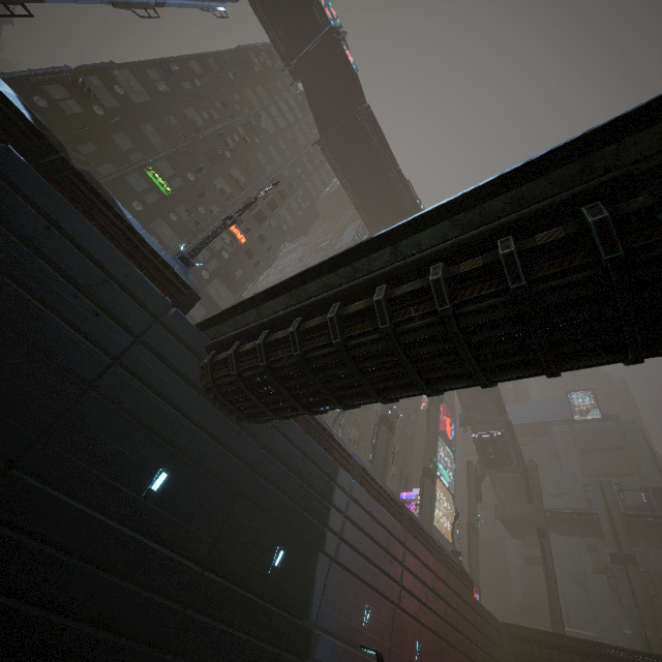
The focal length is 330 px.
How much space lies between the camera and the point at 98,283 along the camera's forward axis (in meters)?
9.78

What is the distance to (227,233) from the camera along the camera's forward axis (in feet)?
92.2

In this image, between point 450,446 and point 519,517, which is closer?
point 519,517

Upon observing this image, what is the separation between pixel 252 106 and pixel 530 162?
42.0 m

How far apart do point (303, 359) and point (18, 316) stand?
23.2 feet

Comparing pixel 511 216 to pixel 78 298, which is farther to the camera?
pixel 78 298

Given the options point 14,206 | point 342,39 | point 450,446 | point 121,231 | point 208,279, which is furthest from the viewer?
point 450,446

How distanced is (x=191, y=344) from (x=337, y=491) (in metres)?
9.70

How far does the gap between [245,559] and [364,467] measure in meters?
9.16

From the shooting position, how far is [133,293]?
10.5 metres

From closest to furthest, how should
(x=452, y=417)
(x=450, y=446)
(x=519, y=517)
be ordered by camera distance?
(x=519, y=517) < (x=450, y=446) < (x=452, y=417)

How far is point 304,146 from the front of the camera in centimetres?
4619

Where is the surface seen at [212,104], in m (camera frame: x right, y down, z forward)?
(-11.86, -22.64, 33.16)

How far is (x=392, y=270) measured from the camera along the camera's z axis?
7.80 meters

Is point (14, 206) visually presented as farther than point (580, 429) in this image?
No

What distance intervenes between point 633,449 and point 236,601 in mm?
67440

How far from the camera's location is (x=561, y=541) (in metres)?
51.9

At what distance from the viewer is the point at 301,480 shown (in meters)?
14.3

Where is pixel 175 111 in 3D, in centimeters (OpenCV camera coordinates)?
(-1366, -1929, 2905)

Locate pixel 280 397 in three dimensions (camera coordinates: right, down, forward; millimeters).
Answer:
(-1580, 2101, 10422)

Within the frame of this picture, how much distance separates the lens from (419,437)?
5338cm

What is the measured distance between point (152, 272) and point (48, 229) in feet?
10.0

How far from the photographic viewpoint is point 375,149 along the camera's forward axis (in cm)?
3045
